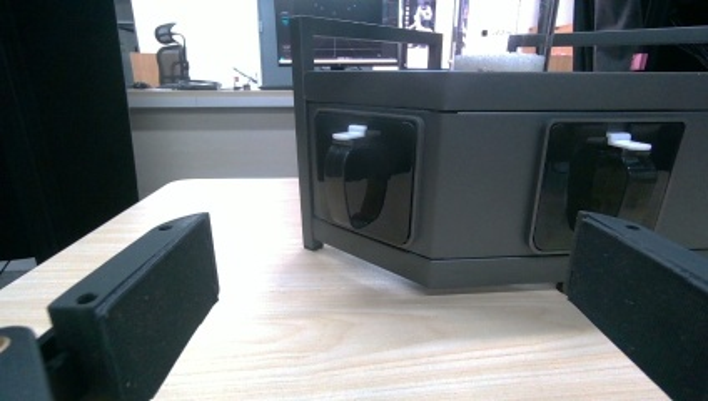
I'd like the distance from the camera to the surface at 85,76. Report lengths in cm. 114.1
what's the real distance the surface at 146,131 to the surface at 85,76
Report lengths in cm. 38.0
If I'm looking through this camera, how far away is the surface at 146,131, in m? 1.505
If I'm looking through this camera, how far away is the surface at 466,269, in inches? 8.4
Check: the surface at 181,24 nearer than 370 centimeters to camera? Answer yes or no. Yes.
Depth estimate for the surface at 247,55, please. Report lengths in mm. 2753
